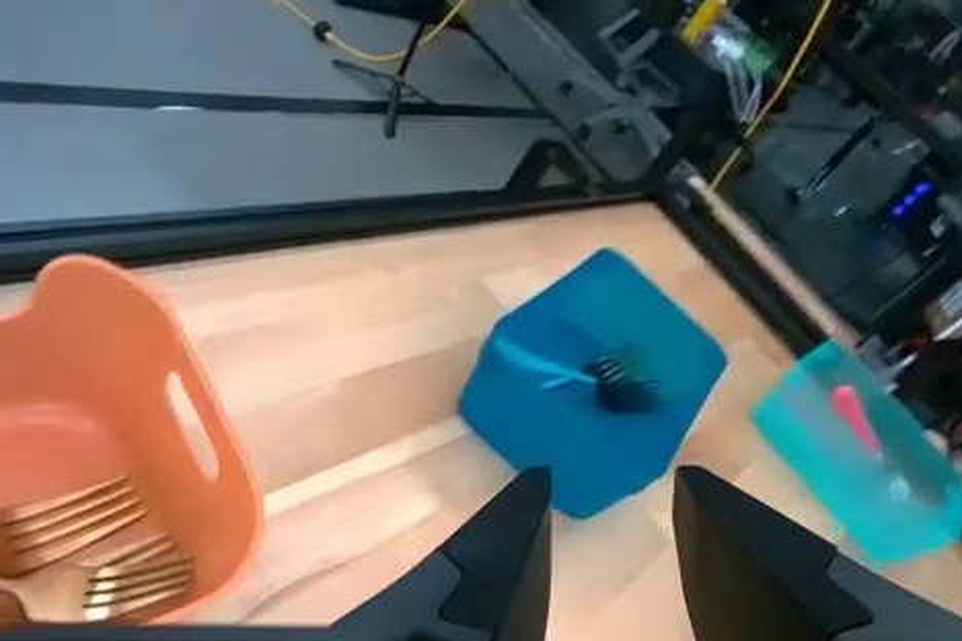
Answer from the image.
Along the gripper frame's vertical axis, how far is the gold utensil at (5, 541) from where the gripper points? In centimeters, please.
down: 8.2
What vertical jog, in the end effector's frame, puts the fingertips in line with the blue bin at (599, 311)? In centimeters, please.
down: 7.6
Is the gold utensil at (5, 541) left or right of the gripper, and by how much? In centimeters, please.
left: 20.7
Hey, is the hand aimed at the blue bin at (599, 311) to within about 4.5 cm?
no
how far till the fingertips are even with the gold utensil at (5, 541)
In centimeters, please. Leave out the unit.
10.6
